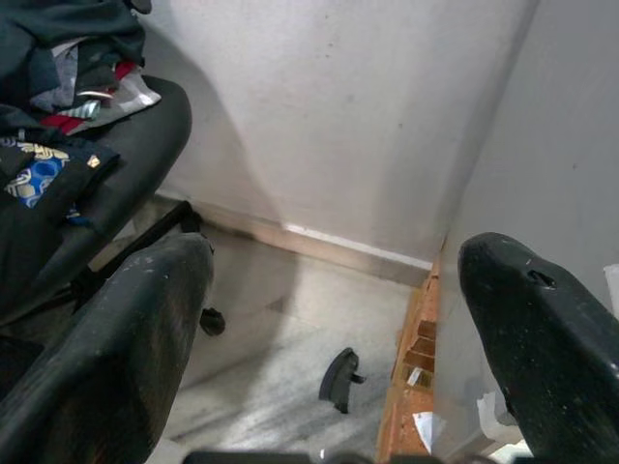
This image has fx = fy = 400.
Prompt: the depth at the spot at column 157, row 394?
Response: The distance between the lens and the spot at column 157, row 394 is 70 millimetres.

Prompt: Tell me the distance between the camera and the spot at column 262, row 278.
Response: The spot at column 262, row 278 has a depth from the camera of 938 millimetres.

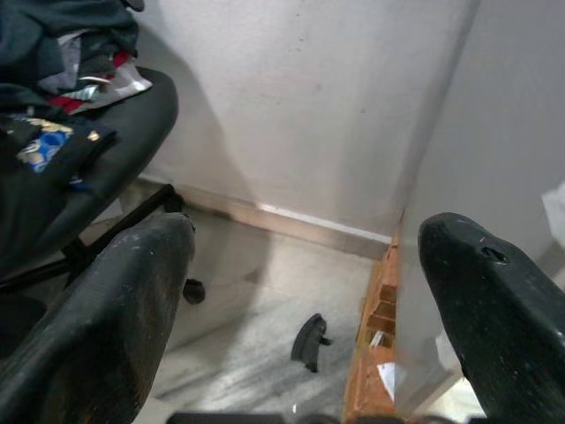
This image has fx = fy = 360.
Prompt: the depth at the spot at column 263, row 402?
Response: The distance between the lens and the spot at column 263, row 402 is 719 millimetres.

Prompt: Tell me the distance between the camera and the spot at column 91, row 48.
Response: The spot at column 91, row 48 has a depth from the camera of 543 millimetres.

